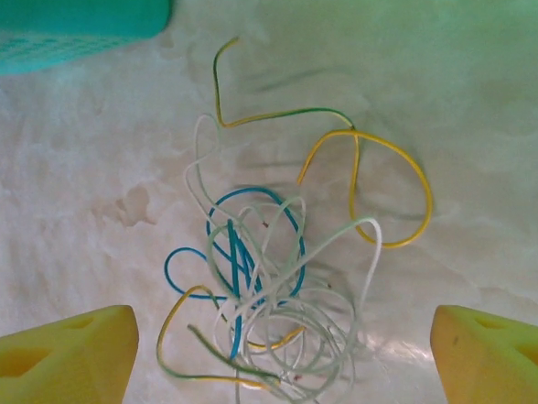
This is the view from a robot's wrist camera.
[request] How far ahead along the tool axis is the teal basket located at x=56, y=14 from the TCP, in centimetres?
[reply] 9.7 cm
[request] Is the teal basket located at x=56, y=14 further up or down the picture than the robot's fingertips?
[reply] up
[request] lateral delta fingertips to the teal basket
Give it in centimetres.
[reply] left: 9.5 cm
